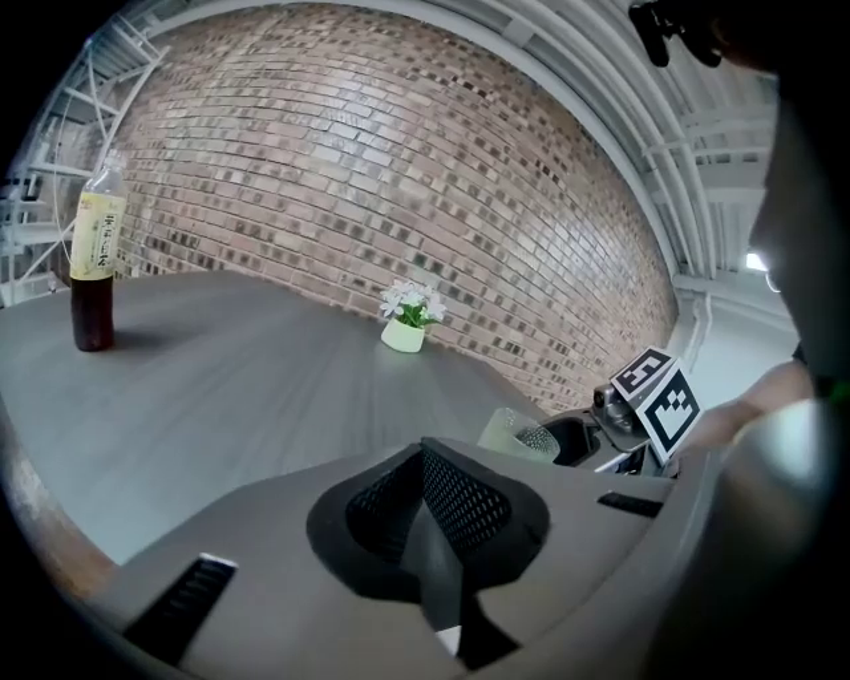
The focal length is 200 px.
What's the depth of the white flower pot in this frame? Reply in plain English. It's roughly 56.4 cm from the lens.
